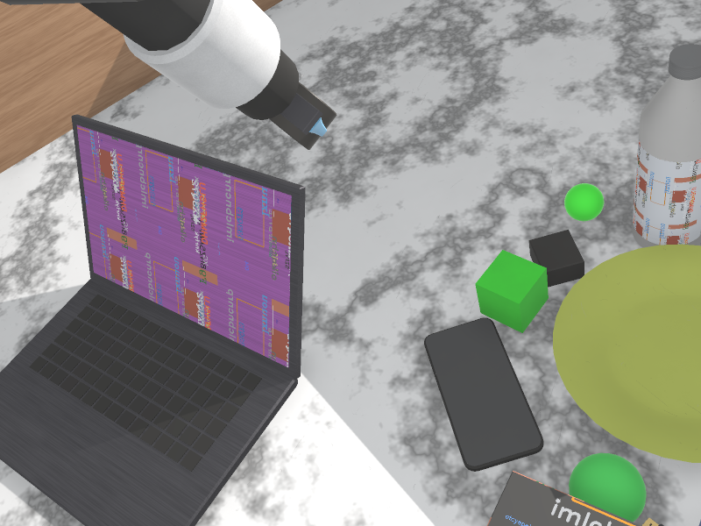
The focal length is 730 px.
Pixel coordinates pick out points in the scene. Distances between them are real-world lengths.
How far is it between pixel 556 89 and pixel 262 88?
1.998 ft

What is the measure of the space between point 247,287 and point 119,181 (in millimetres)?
198

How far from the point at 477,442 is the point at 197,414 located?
0.276 metres

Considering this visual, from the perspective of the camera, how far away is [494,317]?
2.366 feet

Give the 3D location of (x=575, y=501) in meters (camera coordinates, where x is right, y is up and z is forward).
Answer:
(0.160, -0.170, 0.519)

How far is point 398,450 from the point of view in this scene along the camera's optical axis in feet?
2.166

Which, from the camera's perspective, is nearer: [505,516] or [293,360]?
[505,516]

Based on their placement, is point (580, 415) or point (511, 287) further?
point (511, 287)

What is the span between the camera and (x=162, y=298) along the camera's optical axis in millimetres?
812

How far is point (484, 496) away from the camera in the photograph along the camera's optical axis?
0.614m

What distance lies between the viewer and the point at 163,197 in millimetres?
752

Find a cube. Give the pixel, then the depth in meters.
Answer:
(513,290), 0.682 meters

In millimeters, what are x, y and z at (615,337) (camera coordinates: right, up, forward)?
(245, -69, 675)

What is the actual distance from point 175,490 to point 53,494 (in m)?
0.129

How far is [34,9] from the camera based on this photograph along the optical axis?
101.2cm

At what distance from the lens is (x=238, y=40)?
0.376 meters

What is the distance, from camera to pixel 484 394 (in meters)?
0.665

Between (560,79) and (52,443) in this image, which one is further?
(560,79)
